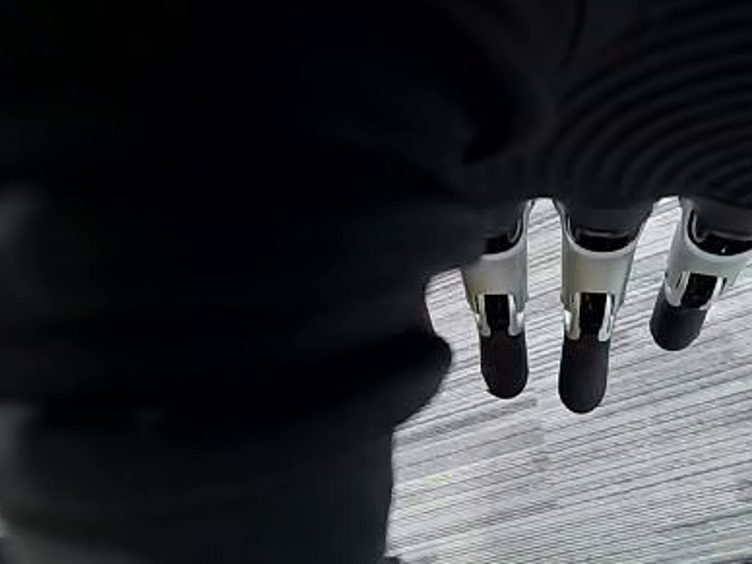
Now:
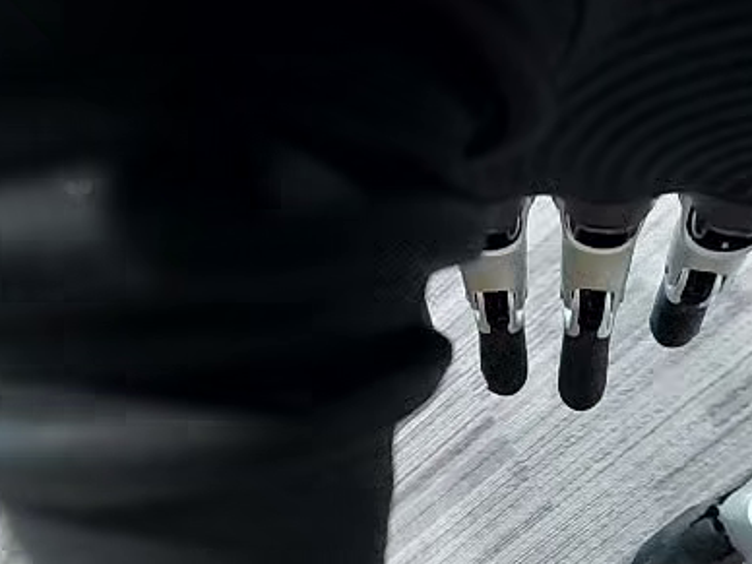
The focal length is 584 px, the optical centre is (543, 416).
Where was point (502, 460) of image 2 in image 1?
[529, 443]
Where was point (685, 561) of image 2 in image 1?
out of view
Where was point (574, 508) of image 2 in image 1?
[575, 517]
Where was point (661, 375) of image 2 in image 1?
[709, 430]
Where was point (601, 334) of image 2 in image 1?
on the gripper
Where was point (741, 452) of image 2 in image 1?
out of view
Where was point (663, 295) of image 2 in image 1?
on the gripper
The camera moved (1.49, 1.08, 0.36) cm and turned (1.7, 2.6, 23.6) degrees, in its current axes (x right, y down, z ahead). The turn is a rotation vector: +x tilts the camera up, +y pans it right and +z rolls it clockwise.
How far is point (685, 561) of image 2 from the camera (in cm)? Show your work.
In image 1: out of view, so can't triangulate
Depth: about 50.5 cm
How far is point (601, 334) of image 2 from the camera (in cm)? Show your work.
In image 1: it moves with the camera, so can't triangulate
Depth: about 17.2 cm
